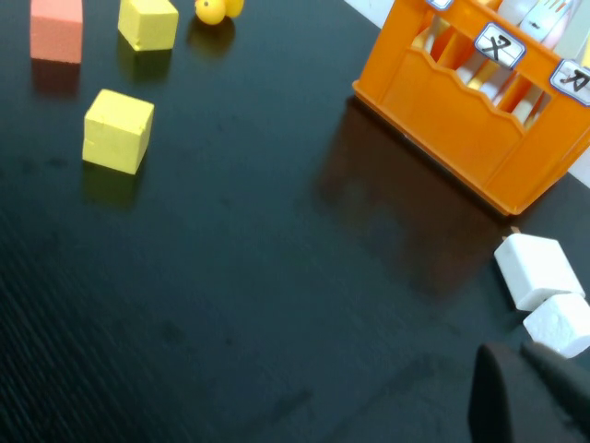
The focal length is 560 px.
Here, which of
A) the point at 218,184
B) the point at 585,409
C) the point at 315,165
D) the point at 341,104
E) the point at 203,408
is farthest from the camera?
the point at 341,104

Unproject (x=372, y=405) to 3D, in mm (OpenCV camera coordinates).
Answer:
(44, 95, 310)

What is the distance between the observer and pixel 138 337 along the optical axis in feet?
0.951

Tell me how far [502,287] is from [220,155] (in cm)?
22.8

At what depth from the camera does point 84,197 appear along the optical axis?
0.337 m

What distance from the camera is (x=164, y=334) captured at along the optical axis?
0.296m

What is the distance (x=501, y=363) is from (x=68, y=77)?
38.6cm

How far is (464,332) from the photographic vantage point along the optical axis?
37.0 centimetres

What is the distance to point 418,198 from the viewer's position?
0.451 m

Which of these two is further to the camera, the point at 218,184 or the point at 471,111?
the point at 471,111

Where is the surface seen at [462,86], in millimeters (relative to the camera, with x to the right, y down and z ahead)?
(140, -122, 466)

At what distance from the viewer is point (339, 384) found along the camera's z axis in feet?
1.023

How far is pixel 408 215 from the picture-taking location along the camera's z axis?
0.432m

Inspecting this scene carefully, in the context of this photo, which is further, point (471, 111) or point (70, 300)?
point (471, 111)

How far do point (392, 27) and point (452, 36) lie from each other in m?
0.059

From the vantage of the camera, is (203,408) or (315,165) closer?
(203,408)

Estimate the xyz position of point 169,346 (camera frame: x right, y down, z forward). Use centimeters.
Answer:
(-6.5, 5.9, 29.2)

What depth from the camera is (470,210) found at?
464 mm

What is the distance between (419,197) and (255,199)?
0.475ft

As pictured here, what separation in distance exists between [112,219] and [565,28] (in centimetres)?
36.3

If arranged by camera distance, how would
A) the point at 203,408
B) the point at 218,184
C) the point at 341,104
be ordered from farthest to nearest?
1. the point at 341,104
2. the point at 218,184
3. the point at 203,408

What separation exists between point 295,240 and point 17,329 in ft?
0.567

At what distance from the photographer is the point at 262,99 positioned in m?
0.466
